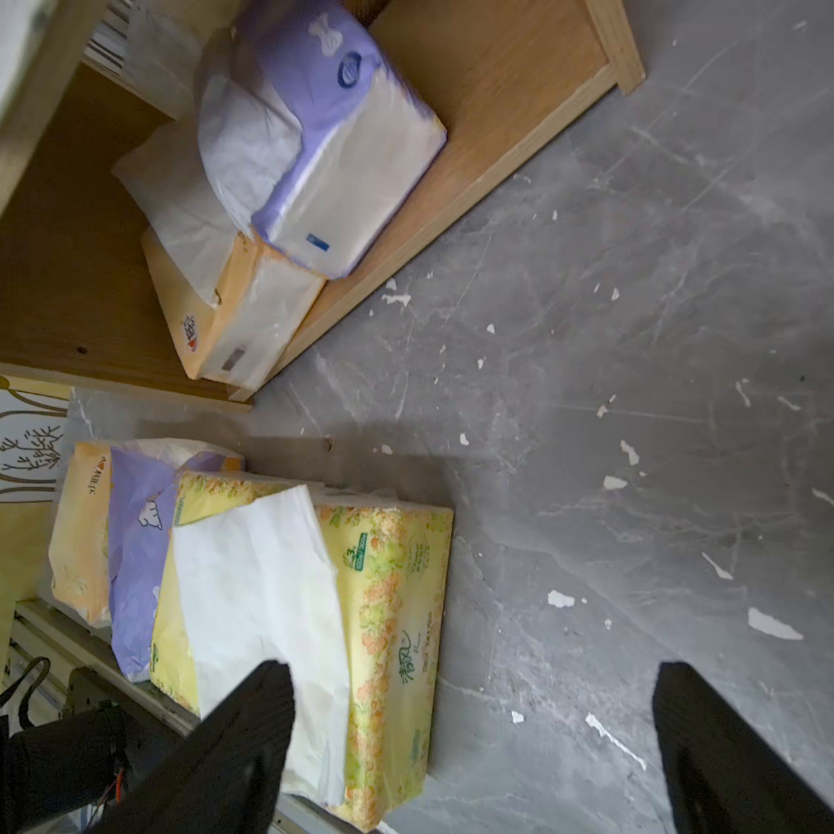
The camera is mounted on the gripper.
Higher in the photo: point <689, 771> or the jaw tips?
the jaw tips

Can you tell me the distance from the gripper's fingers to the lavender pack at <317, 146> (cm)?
21.8

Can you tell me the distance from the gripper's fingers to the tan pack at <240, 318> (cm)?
24.1

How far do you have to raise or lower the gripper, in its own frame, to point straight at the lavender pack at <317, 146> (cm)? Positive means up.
9.7

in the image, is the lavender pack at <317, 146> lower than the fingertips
no

